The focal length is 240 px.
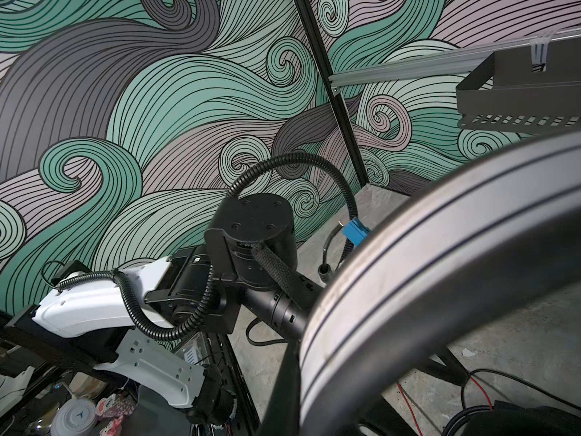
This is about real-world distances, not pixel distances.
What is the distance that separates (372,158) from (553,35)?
0.569 meters

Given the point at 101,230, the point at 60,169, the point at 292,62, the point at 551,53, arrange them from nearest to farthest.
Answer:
1. the point at 551,53
2. the point at 60,169
3. the point at 101,230
4. the point at 292,62

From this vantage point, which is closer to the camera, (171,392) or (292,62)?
(171,392)

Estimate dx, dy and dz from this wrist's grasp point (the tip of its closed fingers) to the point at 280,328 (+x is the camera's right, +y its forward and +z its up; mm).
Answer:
(-14, 130, -45)

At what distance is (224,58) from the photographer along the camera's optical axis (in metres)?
0.655

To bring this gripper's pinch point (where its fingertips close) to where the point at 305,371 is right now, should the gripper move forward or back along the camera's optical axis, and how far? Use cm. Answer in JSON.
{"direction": "back", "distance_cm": 2.7}

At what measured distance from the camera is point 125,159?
62.8 cm

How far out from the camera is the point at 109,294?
11.13 inches

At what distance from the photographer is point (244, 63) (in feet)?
2.230

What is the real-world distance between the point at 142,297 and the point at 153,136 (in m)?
0.501

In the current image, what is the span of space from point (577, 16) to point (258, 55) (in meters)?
0.640

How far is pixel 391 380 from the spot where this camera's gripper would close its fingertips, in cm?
4.5

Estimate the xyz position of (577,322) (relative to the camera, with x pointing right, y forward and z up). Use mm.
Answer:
(506, 398, -172)

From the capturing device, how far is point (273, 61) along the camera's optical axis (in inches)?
28.07

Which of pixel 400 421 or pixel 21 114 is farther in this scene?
pixel 21 114

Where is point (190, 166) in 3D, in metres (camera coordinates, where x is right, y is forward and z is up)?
(-0.275, 0.701, 0.134)

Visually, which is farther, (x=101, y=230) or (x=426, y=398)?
(x=101, y=230)

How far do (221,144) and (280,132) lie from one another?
189 mm

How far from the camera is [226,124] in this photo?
0.711 m

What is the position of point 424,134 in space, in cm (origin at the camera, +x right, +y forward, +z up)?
(36.9, 64.4, 21.4)

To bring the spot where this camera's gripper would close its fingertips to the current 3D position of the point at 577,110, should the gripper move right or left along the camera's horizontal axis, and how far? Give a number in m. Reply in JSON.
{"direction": "right", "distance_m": 0.322}

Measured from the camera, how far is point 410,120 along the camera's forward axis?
2.147 ft

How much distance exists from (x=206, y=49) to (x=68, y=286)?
1.879 feet

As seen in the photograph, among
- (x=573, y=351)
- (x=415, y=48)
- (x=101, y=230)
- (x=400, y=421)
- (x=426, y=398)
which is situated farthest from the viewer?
(x=101, y=230)

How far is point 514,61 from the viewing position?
0.365m

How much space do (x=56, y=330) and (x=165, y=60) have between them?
1.822 feet

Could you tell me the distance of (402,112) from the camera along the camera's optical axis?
2.169 ft
